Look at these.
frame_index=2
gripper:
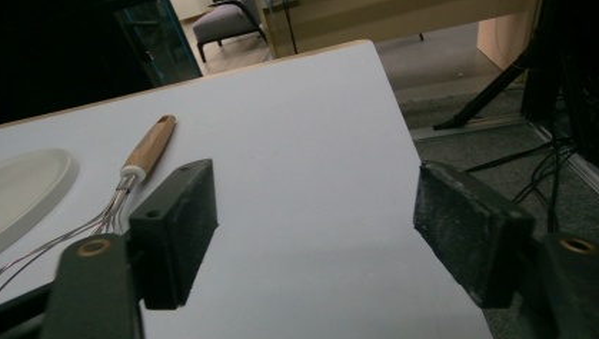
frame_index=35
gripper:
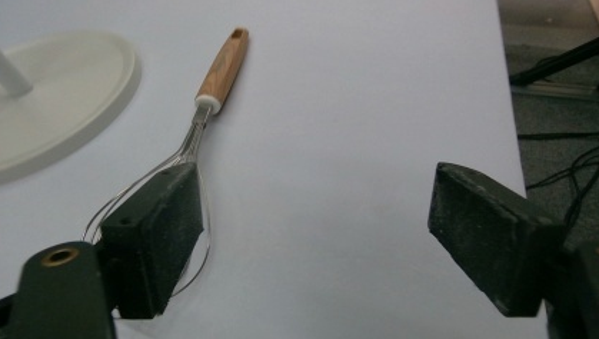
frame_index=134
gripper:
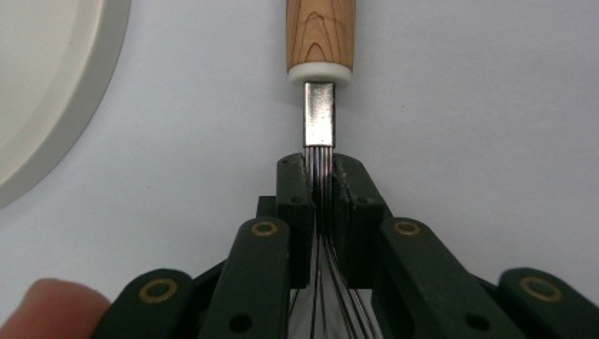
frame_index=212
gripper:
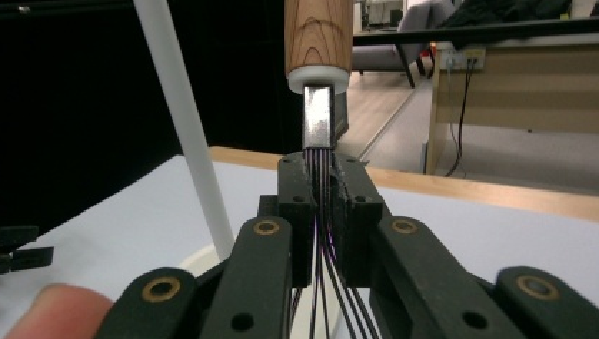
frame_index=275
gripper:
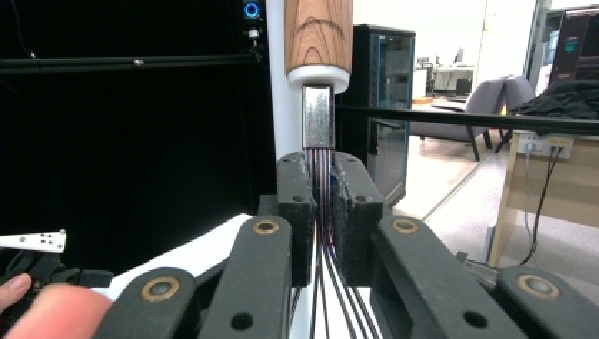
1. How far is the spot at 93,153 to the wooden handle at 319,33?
108.6 cm
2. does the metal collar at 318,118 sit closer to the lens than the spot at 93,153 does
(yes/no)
Yes
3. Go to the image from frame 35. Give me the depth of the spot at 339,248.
17.3 cm
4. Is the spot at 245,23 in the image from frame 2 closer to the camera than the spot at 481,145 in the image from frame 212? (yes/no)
No
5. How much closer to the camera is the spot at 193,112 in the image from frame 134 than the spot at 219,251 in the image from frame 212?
16.0 cm
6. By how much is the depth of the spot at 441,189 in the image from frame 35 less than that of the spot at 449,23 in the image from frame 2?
130.2 cm
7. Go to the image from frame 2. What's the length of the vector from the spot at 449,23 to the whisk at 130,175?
155.3 cm
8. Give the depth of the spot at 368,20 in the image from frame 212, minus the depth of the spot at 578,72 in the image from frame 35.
449.4 cm
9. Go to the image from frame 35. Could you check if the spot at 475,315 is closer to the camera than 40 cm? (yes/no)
Yes
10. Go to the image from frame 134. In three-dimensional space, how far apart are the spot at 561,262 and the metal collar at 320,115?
9.2 cm
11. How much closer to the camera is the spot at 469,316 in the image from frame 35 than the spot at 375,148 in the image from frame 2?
7.7 cm
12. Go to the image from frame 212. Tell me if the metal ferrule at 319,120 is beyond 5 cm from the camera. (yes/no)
Yes
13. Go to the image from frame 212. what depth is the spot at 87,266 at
41.7 cm
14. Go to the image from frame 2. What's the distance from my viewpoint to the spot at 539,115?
124.6 cm
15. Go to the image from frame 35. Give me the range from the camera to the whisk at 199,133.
22.0 cm
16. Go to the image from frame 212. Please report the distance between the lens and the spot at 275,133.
157.2 cm
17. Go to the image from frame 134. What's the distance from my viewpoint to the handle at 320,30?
9.7 cm
